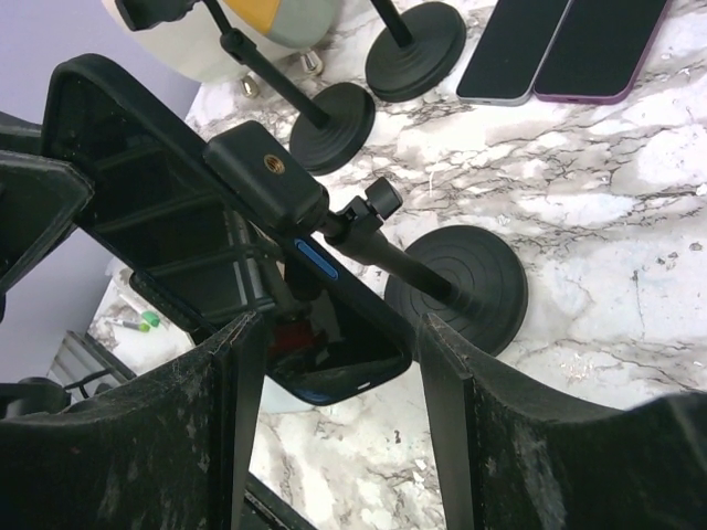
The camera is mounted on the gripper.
Of the two, the spot at pixel column 409, row 416 and the spot at pixel column 317, row 41, which one is farther back? Answer in a sentence.
Of the spot at pixel column 409, row 416 and the spot at pixel column 317, row 41, the more remote from the camera is the spot at pixel column 317, row 41.
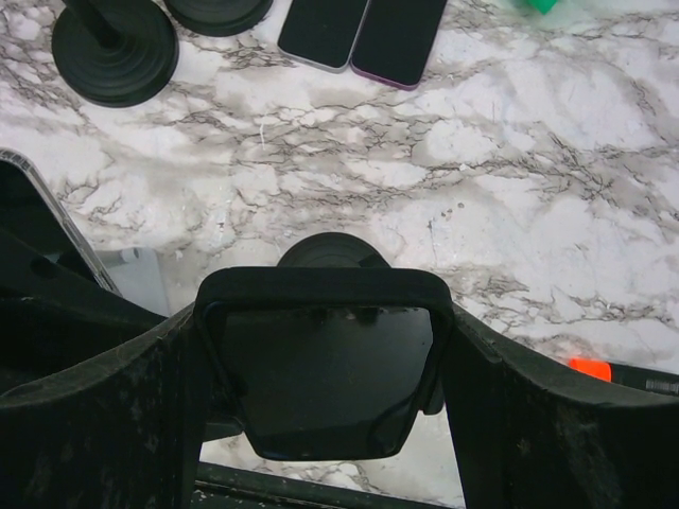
Of the two, the spot at pixel column 156, row 446 and the spot at pixel column 153, row 103, which one is farther back? Answer in a sentence.
Of the spot at pixel column 156, row 446 and the spot at pixel column 153, row 103, the more remote from the camera is the spot at pixel column 153, row 103.
